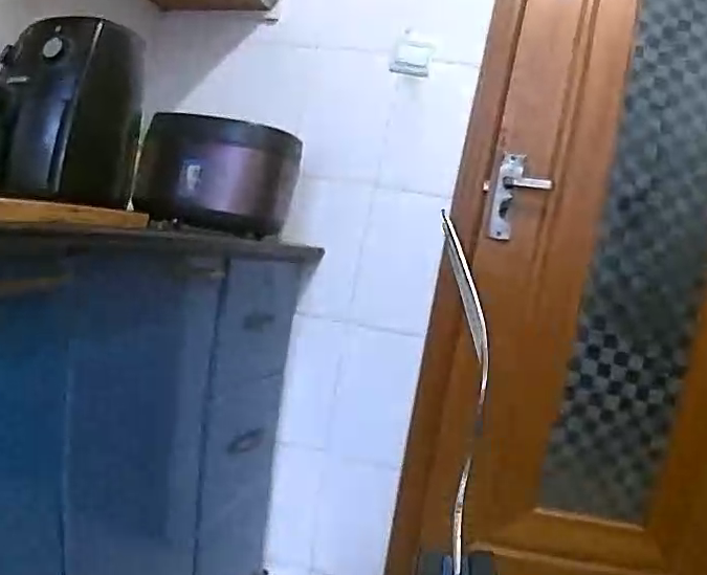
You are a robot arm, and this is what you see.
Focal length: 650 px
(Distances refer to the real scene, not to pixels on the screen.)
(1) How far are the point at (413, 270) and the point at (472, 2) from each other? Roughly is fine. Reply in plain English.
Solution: Somewhere around 0.6 metres.
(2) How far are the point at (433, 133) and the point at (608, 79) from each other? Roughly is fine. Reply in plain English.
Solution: Somewhere around 0.4 metres.
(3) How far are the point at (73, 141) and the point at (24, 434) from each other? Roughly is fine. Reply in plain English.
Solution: Somewhere around 0.4 metres.
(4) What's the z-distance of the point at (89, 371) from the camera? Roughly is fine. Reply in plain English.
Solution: Roughly 0.7 metres from the viewpoint.
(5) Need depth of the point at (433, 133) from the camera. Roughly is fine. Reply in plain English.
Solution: The point at (433, 133) sits about 1.4 metres away.
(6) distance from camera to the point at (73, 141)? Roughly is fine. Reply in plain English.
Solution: Looks like 0.8 metres.
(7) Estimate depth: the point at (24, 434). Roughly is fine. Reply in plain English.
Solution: Approximately 0.6 metres.
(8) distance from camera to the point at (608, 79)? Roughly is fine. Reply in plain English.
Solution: Roughly 1.3 metres.
